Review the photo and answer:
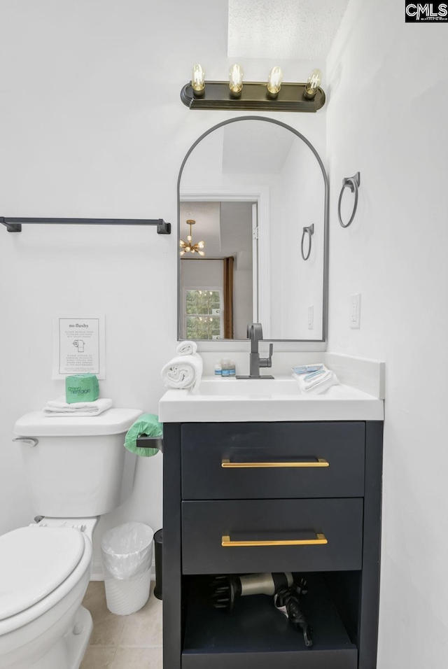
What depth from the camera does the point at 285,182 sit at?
5.10 ft

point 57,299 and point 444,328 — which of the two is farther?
point 57,299

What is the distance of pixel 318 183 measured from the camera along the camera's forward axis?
1.56 meters

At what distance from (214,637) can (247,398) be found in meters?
0.75

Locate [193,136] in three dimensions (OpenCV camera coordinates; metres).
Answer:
(-0.13, -0.86, 1.56)

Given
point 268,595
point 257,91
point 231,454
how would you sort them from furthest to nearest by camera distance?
point 257,91 → point 268,595 → point 231,454

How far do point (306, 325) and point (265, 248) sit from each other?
377mm

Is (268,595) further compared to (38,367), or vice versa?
(38,367)

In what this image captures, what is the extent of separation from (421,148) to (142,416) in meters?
1.26

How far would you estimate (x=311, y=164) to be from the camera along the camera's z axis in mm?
1566

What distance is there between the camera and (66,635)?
1.24 meters

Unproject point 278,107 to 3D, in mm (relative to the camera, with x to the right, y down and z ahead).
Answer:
(236, -974, 1539)

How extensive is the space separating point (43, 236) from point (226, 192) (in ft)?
2.66

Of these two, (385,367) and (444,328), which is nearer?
(444,328)

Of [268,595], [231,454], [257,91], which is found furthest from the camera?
[257,91]

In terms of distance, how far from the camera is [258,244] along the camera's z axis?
1.55 meters

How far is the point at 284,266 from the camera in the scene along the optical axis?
5.16 ft

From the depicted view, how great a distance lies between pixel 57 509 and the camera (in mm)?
1378

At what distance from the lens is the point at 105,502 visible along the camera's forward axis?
141 cm

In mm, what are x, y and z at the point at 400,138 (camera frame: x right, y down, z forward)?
(468, -520, 950)

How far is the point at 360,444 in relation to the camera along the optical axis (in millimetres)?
1025

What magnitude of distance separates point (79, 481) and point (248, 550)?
72cm

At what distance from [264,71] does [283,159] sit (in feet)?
1.27
